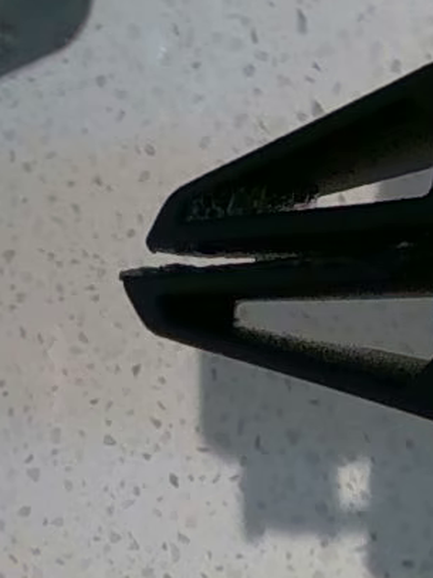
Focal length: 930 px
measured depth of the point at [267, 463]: 0.26 m
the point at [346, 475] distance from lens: 0.26 m
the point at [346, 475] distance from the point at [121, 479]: 0.07 m
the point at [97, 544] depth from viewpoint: 0.28 m
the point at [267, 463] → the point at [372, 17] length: 0.13 m
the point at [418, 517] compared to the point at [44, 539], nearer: the point at [418, 517]
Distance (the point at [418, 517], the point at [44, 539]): 0.12 m
